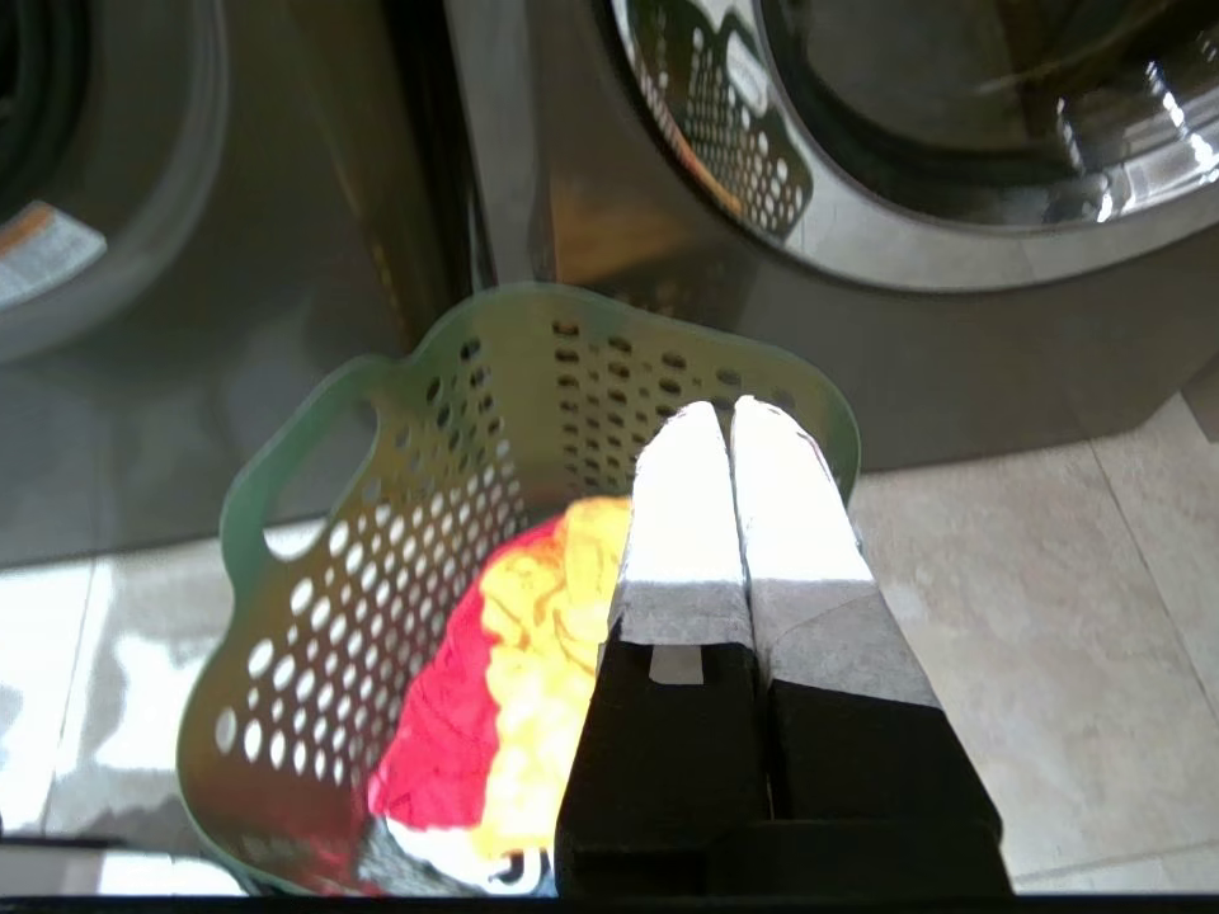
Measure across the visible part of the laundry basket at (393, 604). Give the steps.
True span: about 39.1 cm
Edges: (181, 790), (708, 330)
Span in pixels = sqrt((708 - 181)^2 + (790 - 330)^2) = 700 px
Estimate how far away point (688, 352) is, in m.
0.565
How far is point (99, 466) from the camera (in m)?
0.647
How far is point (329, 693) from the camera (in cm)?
53.7
